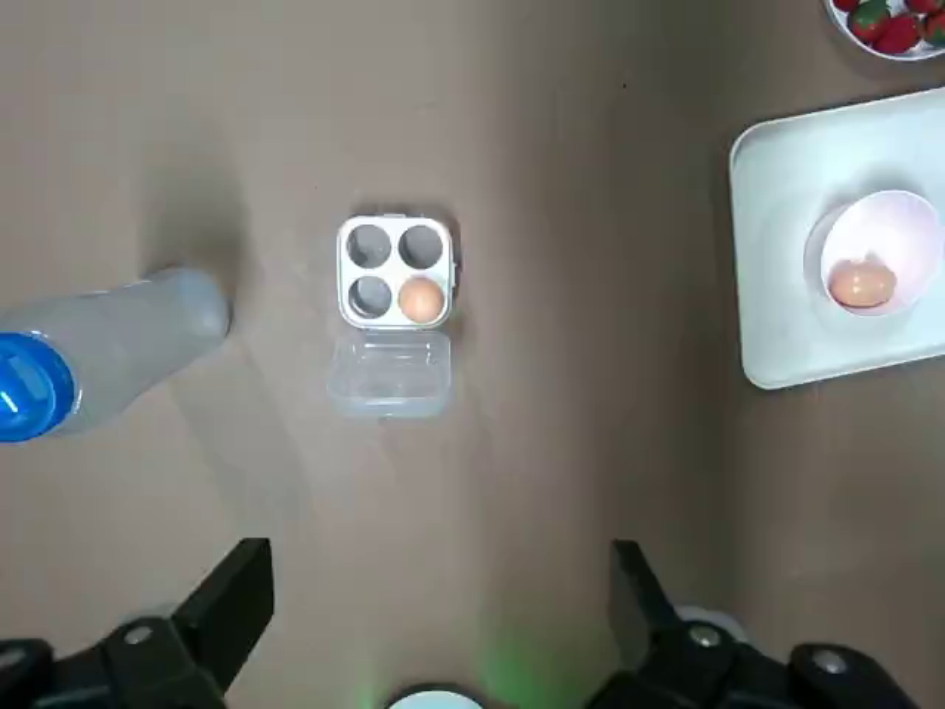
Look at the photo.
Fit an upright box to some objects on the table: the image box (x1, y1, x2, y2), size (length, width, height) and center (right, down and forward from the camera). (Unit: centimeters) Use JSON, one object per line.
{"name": "white egg carton", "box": [337, 214, 456, 331], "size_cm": [10.5, 10.4, 3.2], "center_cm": [-7.1, -7.7, 54.0]}

